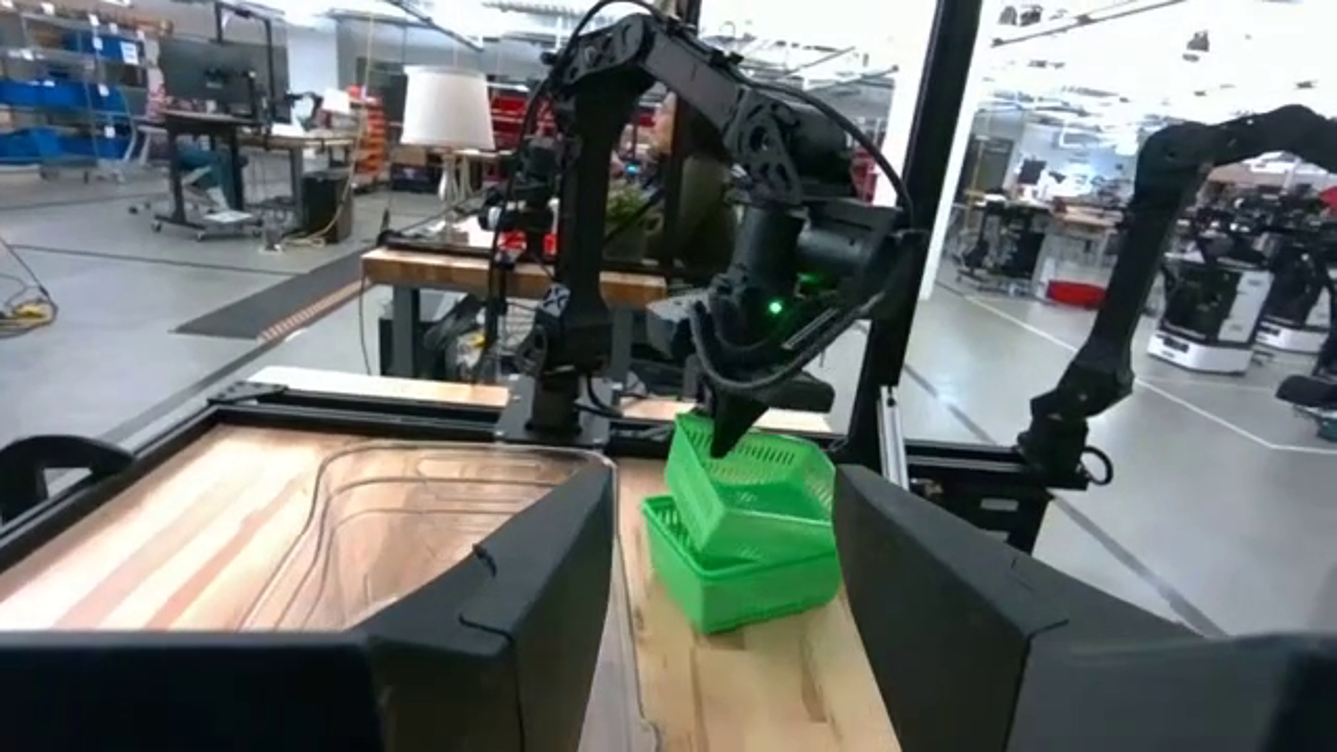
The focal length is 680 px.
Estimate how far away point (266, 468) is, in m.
0.674
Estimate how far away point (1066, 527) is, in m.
2.607
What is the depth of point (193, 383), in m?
2.775
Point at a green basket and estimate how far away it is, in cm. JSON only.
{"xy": [732, 594], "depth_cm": 50.6}
